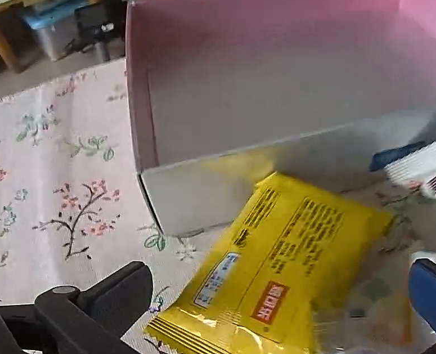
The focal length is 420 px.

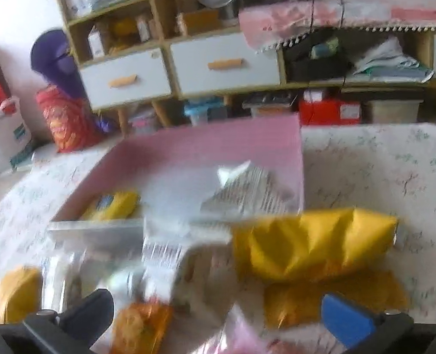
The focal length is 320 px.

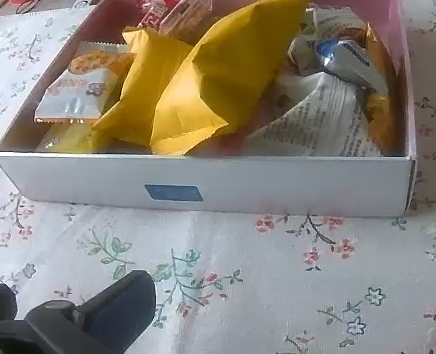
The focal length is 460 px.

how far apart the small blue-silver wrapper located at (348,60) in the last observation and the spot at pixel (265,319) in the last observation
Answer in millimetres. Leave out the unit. 135
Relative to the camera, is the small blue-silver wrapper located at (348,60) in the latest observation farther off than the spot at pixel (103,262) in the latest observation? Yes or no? No.
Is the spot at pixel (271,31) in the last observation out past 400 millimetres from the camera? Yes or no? No.
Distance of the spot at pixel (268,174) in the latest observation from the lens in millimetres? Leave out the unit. 226
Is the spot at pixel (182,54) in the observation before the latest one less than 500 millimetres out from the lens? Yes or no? No.
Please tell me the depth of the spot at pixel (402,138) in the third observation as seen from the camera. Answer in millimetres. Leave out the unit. 223
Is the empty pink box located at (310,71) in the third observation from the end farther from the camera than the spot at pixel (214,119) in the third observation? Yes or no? Yes.
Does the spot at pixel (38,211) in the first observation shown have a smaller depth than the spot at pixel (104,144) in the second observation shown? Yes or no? Yes.
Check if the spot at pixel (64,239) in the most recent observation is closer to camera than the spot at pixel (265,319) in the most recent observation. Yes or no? No.
